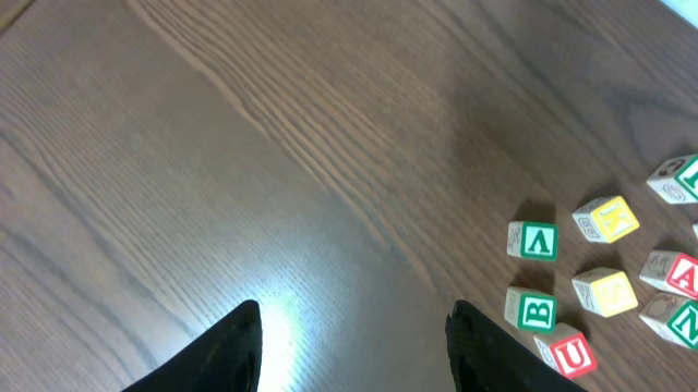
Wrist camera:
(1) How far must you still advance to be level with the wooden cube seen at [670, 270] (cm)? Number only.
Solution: 16.2
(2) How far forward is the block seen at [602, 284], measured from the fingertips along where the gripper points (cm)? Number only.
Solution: 15.9
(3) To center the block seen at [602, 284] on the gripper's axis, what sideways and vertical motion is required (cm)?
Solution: 20.8 right and 12.1 down
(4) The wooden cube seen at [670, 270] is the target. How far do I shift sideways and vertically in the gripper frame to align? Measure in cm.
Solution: 26.2 right and 11.0 down
